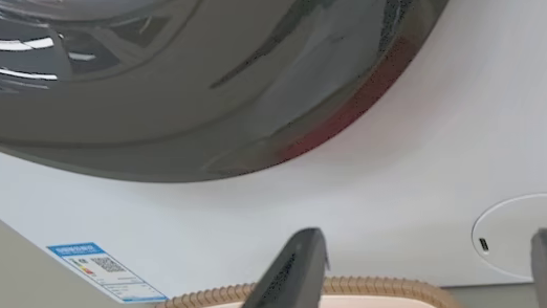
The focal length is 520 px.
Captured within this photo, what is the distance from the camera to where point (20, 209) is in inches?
21.45

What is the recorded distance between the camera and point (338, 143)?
343 millimetres

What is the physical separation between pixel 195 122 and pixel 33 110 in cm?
11.6

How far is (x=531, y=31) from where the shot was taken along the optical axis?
0.23 m

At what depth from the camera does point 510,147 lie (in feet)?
0.97

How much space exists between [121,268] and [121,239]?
6.6cm

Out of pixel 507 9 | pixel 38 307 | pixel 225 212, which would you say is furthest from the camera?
pixel 38 307

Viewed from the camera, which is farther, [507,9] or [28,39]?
[28,39]

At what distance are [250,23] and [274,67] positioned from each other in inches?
0.91

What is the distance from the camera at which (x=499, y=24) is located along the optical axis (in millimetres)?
238

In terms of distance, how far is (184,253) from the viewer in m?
0.54

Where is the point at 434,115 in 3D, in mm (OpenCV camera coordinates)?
(94, -23, 297)

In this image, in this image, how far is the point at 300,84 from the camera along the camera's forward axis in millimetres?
259

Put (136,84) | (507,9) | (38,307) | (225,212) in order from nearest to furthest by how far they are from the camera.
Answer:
1. (507,9)
2. (136,84)
3. (225,212)
4. (38,307)

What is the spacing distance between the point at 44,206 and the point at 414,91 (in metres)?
0.38

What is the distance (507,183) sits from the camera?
0.32 meters

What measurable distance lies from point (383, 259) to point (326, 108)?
0.22 meters

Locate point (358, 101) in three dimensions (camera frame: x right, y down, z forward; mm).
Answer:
(41, -26, 251)

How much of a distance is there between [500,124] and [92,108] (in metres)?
0.25

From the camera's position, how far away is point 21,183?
0.51 metres

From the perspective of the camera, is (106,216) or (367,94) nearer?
(367,94)

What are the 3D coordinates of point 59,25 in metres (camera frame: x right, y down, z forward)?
(-0.121, -0.074, 0.339)
